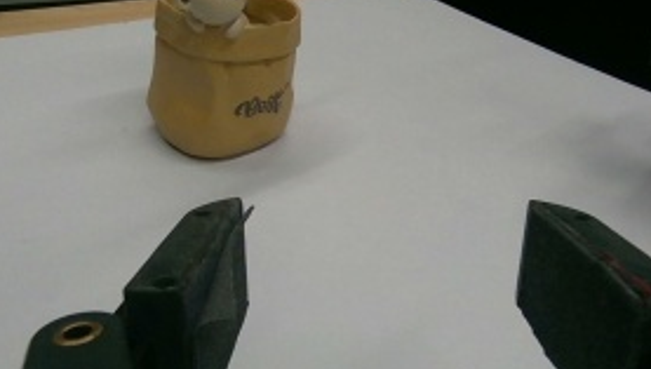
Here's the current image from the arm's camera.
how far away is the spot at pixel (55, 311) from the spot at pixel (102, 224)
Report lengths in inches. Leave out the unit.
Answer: 2.1
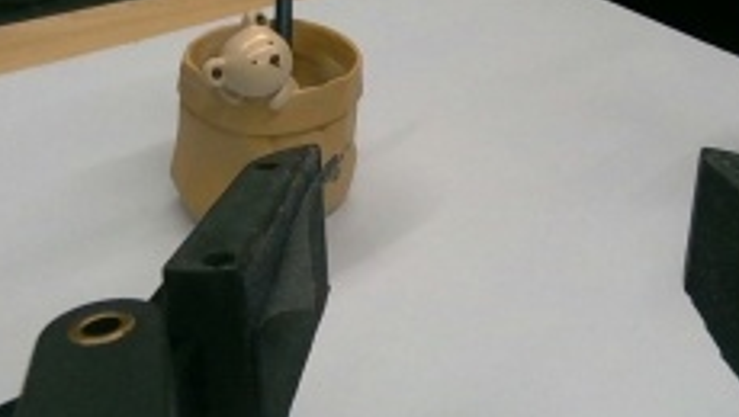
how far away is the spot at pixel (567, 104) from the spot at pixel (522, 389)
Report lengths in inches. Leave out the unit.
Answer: 9.6
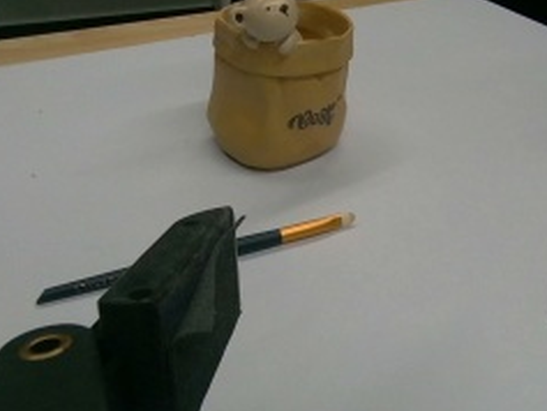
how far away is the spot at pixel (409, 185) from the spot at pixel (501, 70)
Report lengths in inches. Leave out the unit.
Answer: 9.0
